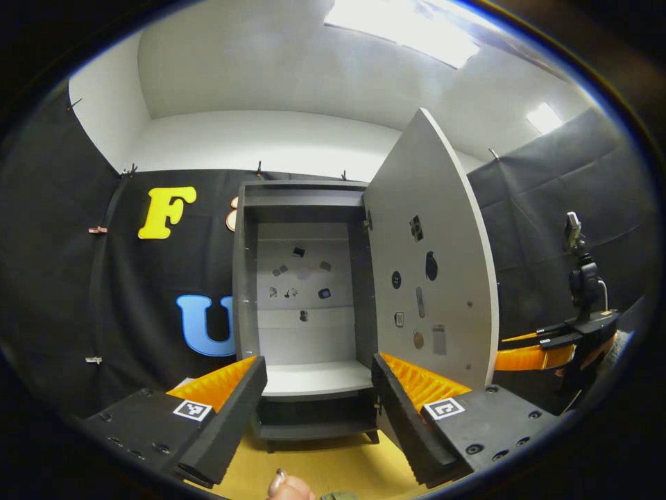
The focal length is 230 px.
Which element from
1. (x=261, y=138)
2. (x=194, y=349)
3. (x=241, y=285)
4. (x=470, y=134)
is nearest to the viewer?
(x=241, y=285)

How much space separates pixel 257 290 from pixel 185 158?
1269 millimetres

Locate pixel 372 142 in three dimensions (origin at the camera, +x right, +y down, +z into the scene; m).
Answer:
(0.395, -1.174, 1.885)

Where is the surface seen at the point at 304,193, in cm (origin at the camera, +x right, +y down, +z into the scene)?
(-8.1, -18.6, 61.9)

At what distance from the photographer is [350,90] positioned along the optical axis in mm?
1773

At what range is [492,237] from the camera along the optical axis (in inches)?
40.54

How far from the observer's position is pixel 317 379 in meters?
0.514

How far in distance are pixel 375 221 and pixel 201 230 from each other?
31.81 inches

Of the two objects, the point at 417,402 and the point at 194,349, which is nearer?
the point at 417,402

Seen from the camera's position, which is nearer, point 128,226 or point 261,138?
point 128,226

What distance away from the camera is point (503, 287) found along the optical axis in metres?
0.911

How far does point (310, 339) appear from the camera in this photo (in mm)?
735

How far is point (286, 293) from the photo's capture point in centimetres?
77.7

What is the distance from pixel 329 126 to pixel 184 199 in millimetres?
1557

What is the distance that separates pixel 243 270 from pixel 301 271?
29.8 centimetres

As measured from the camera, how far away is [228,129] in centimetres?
146.6

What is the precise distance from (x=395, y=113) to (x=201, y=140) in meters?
2.103

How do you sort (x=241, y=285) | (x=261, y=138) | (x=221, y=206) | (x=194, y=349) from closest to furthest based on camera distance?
(x=241, y=285), (x=194, y=349), (x=221, y=206), (x=261, y=138)

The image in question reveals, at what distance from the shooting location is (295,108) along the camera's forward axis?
196.6 cm

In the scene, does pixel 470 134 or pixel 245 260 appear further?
pixel 470 134

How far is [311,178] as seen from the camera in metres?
1.242

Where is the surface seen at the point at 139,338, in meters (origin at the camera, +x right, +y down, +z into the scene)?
(-0.844, 0.446, 0.624)

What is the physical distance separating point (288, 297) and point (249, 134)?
157.2 centimetres
